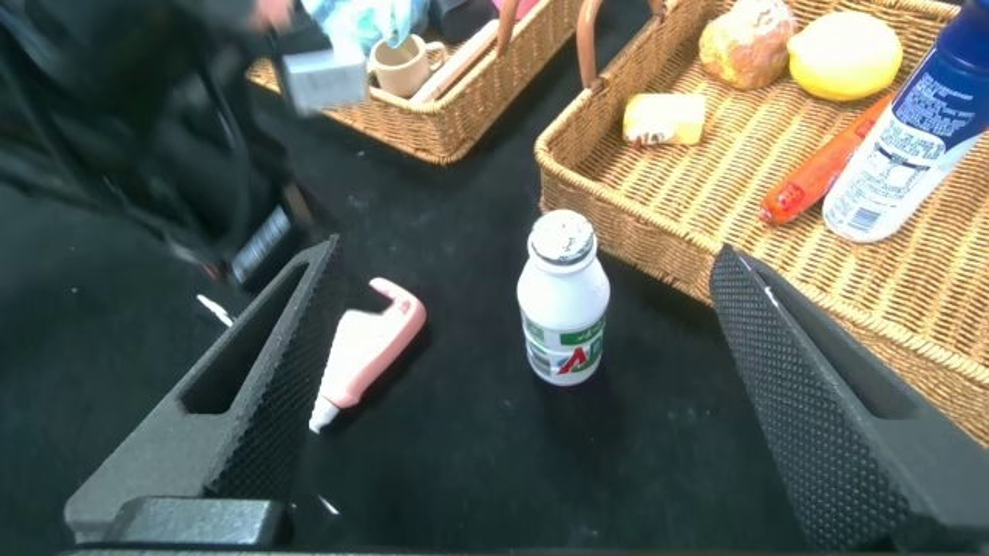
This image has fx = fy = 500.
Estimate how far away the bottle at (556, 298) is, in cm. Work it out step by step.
Physical size ≈ 4.9 cm
Edges: (518, 298), (608, 298)
Size in pixels = 608 − 518 = 90 px
Depth = focal length × physical size ÷ size in pixels = 500 × 4.9 ÷ 90 = 27.2 cm
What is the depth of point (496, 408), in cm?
34.9
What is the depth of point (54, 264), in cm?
47.9
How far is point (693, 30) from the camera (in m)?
0.491
